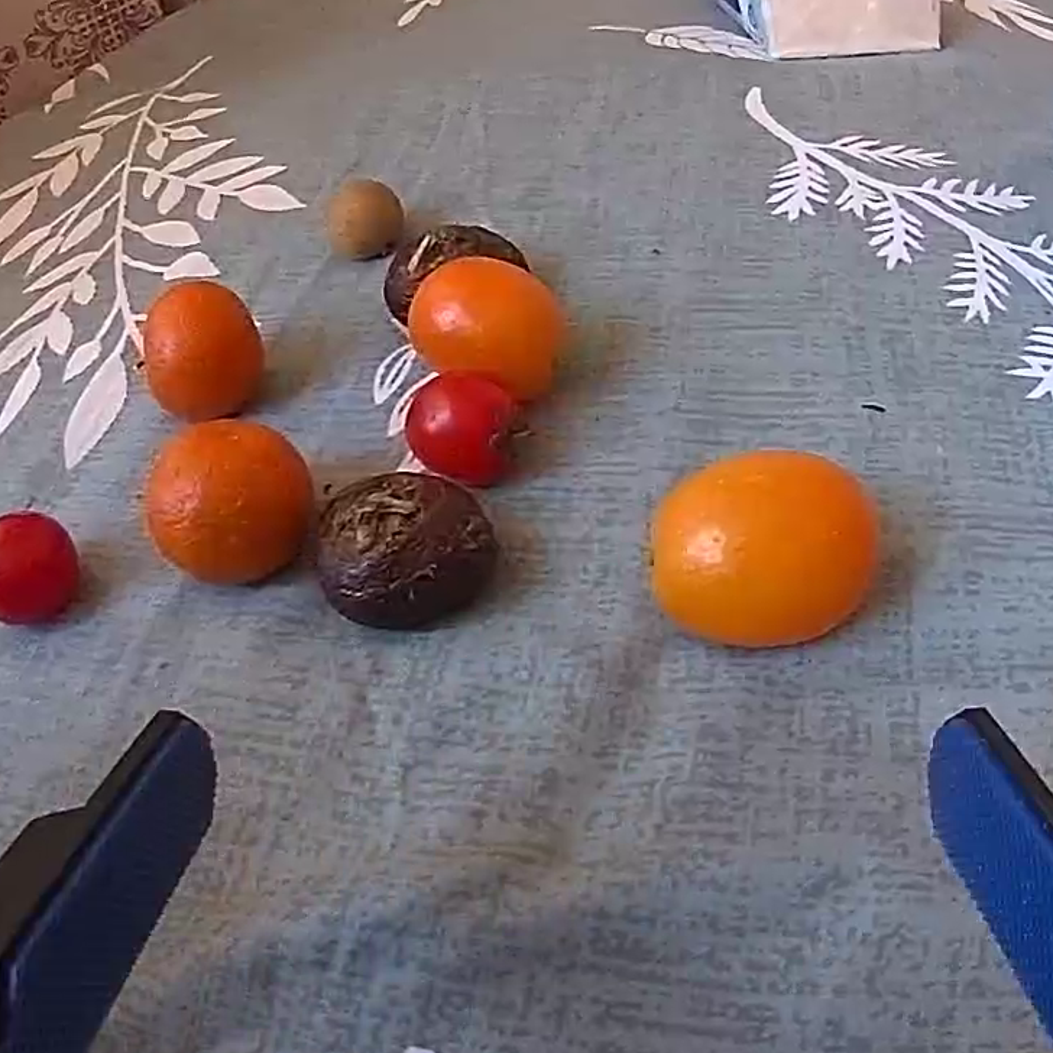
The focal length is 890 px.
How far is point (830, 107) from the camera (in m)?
0.333
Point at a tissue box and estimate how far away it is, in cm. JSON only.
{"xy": [807, 3], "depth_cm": 35.7}
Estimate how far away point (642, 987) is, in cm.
12.3
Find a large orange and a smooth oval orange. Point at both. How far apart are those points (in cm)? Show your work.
Large orange: pixel (768, 538), depth ≈ 15.4 cm
Smooth oval orange: pixel (479, 317), depth ≈ 21.3 cm
Gap across the image ≈ 7.5 cm
Depth gap = 21.3 - 15.4 = 5.9 cm
Total distance = sqrt(gap across the image^2 + depth gap^2) = sqrt(7.5^2 + 5.9^2) = 9.5 cm
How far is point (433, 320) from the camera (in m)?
0.217
